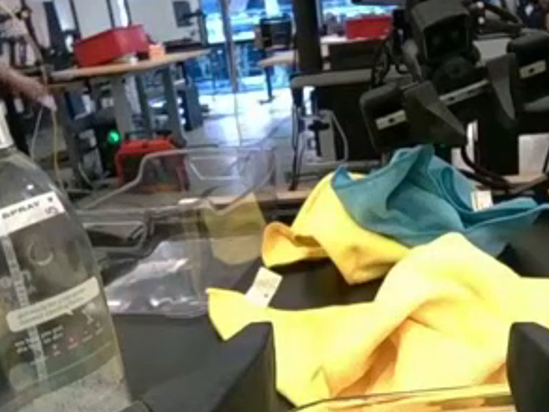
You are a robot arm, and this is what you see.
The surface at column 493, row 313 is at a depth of 35.8 centimetres.
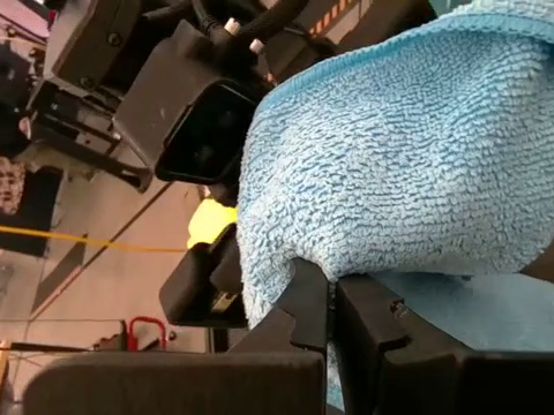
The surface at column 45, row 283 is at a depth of 439.4 centimetres.
